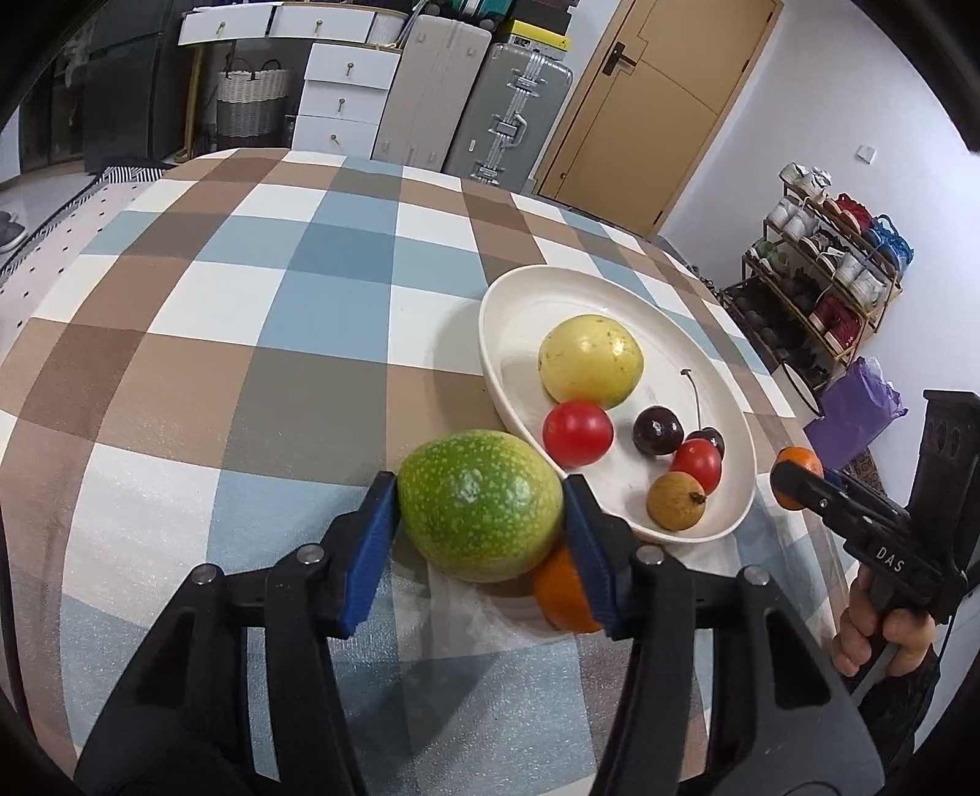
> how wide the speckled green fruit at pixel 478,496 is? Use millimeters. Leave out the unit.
48
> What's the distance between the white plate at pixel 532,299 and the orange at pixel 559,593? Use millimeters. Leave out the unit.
179
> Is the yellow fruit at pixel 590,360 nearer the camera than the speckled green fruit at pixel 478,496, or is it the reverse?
speckled green fruit
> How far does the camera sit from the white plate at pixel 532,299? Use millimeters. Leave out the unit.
237
